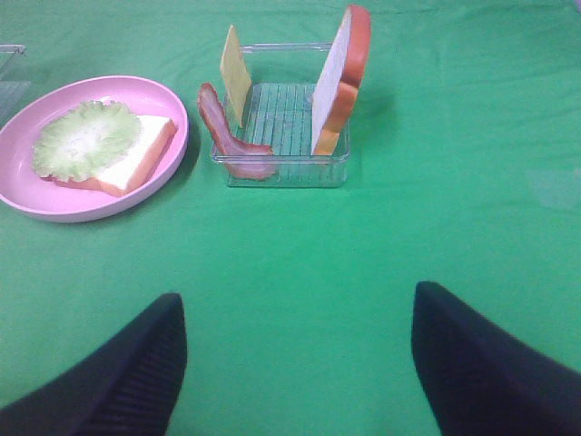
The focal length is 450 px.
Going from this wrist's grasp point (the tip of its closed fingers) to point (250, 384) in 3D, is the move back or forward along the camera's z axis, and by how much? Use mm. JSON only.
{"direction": "forward", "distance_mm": 225}

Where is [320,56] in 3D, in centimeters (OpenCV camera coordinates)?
(4.0, -19.1, 60.0)

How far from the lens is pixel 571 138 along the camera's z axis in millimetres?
483

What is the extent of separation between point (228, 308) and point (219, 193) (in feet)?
0.420

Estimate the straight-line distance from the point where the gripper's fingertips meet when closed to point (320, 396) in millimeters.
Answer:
240

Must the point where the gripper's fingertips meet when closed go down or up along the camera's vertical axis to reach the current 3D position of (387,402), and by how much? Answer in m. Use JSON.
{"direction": "down", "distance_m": 0.104}

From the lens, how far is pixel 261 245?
419 mm

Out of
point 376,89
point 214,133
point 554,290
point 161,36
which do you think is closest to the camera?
point 554,290

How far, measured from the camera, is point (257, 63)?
60.3 cm

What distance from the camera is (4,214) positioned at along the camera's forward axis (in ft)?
1.510

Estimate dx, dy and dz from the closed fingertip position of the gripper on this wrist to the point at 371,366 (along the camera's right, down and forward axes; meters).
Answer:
(0.056, 0.085, 0.227)

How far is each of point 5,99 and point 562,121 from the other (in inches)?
25.96

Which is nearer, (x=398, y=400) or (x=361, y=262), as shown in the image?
(x=398, y=400)

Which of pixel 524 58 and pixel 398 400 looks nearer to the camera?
pixel 398 400

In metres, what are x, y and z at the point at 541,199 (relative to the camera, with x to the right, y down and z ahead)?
(0.235, -0.002, 0.430)

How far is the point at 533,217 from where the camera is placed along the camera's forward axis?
0.420m

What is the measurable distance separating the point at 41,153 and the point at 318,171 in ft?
0.952

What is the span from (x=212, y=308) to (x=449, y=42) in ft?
1.529

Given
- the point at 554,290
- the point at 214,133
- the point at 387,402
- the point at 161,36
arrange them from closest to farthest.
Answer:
1. the point at 387,402
2. the point at 554,290
3. the point at 214,133
4. the point at 161,36

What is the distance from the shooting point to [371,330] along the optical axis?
361 mm

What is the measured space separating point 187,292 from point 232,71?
0.254 metres

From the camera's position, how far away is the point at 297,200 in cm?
45.0

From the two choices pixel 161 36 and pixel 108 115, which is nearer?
pixel 108 115

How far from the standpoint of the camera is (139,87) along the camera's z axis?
540 millimetres

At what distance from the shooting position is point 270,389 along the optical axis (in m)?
0.338

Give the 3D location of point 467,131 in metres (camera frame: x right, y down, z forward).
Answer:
(0.192, -0.077, 0.498)

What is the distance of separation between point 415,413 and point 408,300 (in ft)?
0.286
